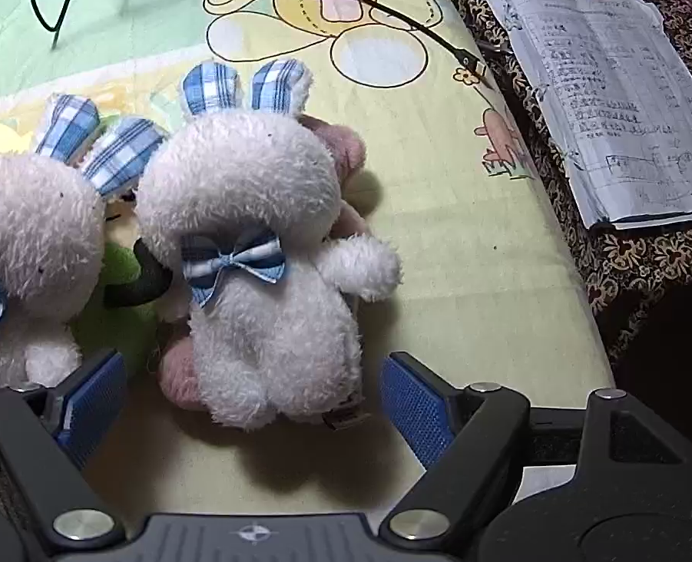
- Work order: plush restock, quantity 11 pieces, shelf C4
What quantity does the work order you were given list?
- 11 pieces
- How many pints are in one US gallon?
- 8 pints
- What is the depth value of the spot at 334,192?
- Approx. 0.215 m.
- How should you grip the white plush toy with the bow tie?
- Close the jaws gently around its body, since it is soft and squashes easily.
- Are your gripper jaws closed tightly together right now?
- No, the jaws are spread apart.
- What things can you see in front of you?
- Plush toys, a patterned sheet, papers with writing, a dark cable
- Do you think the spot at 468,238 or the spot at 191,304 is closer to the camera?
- The spot at 191,304.
